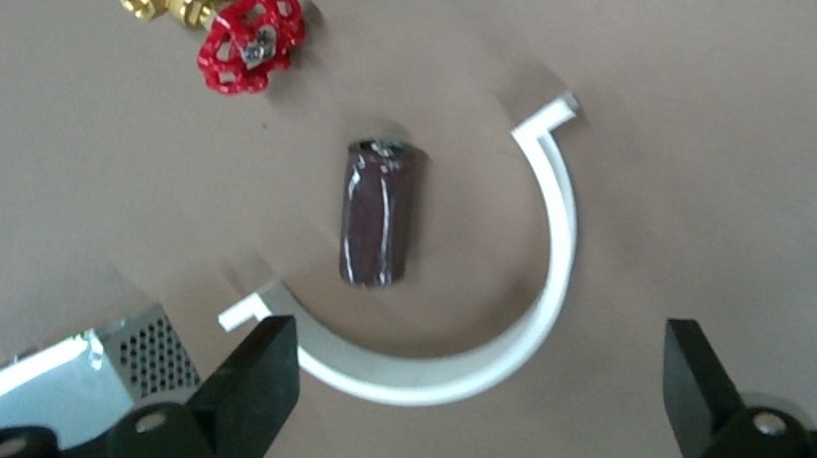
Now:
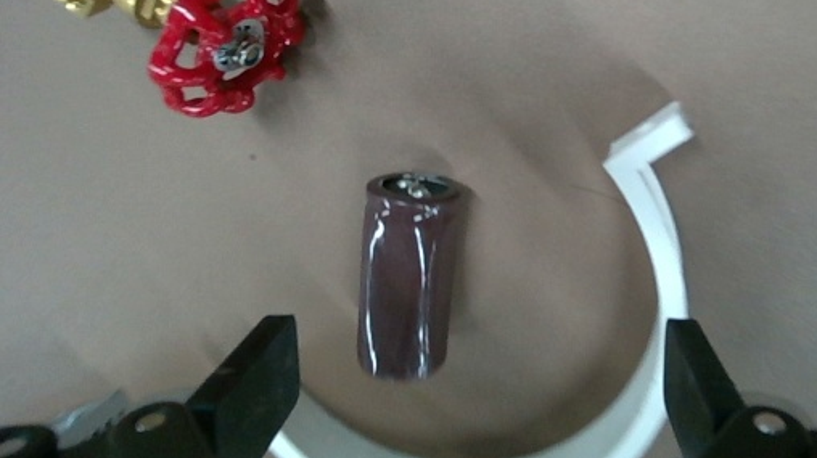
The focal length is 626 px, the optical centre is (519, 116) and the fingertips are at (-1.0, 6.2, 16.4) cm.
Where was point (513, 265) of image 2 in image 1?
[455, 208]
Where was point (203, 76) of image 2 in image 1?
[233, 66]
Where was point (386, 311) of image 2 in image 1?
[360, 239]
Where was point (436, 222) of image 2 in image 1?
[398, 174]
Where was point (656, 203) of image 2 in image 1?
[551, 161]
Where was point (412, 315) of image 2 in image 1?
[379, 243]
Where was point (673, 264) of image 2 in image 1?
[560, 204]
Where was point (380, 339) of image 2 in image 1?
[355, 258]
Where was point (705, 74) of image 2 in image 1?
[591, 71]
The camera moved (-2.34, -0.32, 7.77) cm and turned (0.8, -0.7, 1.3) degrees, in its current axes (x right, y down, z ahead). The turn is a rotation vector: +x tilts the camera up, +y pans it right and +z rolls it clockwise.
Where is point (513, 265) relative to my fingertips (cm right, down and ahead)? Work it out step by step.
Same point in image 1: (455, 208)
Lens distortion: small
Corrected for the turn = (455, 208) rotated by (-0.8, 0.7, -1.3) degrees = (465, 218)
Shift in x = 465 - 513 = -48 px
Pixels from centre = 465 - 519 = -54 px
Depth = (focal length * move right - pixels from centre * move ahead) / shift = (626 * (-2.34) - (-54) * 7.77) / (-48) = (-1464.84 - (-419.58)) / (-48) = -1045.26 / (-48) = 21.8 cm
Right of the camera = (x - centre x) * depth / focal length = (513 - 519) * 21.8 / 626 = -0.2 cm
Down from the camera = (y - centre y) * depth / focal length = (265 - 116) * 21.8 / 626 = 5.2 cm
Offset = (right, down, depth) - fingertips = (-0.2, 5.2, 21.8) - (-1.0, 6.2, 16.4) = (0.8, -1.0, 5.4) cm
Between the fingers? no
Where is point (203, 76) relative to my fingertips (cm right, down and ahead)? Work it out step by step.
Same point in image 1: (233, 66)
Lens distortion: small
Corrected for the turn = (233, 66) rotated by (-0.8, 0.7, -1.3) degrees = (242, 81)
Shift in x = 242 - 203 = 39 px
Pixels from centre = 242 - 519 = -277 px
Depth = (focal length * move right - pixels from centre * move ahead) / shift = (626 * (-2.34) - (-277) * 7.77) / 39 = (-1464.84 - (-2152.29)) / 39 = 687.45 / 39 = 17.6 cm
Right of the camera = (x - centre x) * depth / focal length = (203 - 519) * 17.6 / 626 = -8.9 cm
Down from the camera = (y - centre y) * depth / focal length = (76 - 116) * 17.6 / 626 = -1.1 cm
Offset = (right, down, depth) - fingertips = (-8.9, -1.1, 17.6) - (-1.0, 6.2, 16.4) = (-7.9, -7.3, 1.2) cm
Between the fingers? no
